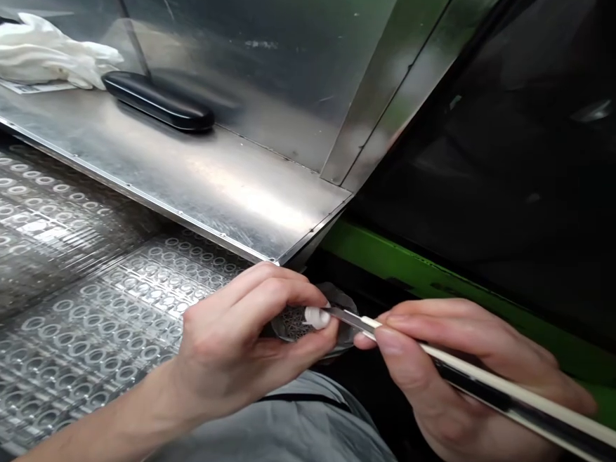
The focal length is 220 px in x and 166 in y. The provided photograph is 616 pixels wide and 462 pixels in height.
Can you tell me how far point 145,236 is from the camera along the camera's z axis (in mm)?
553

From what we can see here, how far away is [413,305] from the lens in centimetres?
11.5

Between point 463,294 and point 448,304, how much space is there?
0.572m

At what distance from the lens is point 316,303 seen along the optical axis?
0.132 metres

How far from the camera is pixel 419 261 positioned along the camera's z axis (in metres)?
0.504

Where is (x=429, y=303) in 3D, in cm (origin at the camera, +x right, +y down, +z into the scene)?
(6.7, 5.2, 11.1)

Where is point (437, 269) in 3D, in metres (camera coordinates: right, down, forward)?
(0.312, 0.123, 0.494)

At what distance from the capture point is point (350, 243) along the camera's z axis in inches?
23.73

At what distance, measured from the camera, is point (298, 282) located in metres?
0.122

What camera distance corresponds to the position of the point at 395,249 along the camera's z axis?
1.681ft

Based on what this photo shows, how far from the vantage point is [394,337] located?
0.100m

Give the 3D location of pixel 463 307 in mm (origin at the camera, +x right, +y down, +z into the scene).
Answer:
(80, 52, 103)

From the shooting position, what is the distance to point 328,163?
0.251 meters
